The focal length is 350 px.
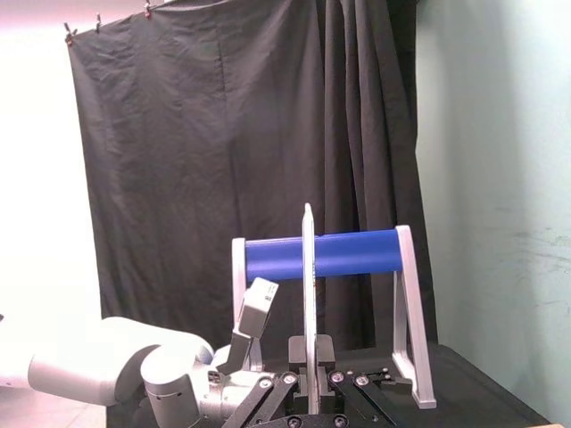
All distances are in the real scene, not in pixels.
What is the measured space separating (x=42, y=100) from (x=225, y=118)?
161.3cm

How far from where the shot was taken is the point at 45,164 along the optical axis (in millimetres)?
2177

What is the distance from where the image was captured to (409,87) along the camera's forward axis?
106.0 centimetres

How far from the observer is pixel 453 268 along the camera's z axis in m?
1.21

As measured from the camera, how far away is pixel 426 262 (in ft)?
3.05

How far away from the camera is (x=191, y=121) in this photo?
1.35m

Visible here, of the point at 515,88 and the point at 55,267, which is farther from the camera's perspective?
the point at 55,267

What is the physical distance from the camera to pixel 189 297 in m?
1.39

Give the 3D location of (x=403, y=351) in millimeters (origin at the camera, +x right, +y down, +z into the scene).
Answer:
(218, 252, 666)

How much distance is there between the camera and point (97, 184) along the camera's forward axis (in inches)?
57.52

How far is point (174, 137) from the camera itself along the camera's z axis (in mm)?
1377

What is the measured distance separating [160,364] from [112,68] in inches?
57.57

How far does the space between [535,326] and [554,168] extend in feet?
1.28

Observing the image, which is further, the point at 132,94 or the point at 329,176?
the point at 132,94

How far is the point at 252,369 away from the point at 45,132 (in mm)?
2268

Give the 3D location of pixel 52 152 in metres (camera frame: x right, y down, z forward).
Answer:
(-1.469, -0.420, 2.158)

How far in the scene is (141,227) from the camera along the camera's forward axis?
1.44 metres

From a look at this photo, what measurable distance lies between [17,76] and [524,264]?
2.90 metres

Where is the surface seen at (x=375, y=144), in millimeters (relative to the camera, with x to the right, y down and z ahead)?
(226, -199, 922)

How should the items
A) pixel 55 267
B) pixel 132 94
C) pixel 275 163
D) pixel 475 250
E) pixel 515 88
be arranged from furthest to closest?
pixel 55 267 → pixel 132 94 → pixel 275 163 → pixel 475 250 → pixel 515 88

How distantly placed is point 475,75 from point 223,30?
88.7cm

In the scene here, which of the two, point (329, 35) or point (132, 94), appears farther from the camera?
point (132, 94)

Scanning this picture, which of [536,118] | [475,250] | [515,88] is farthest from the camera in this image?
[475,250]
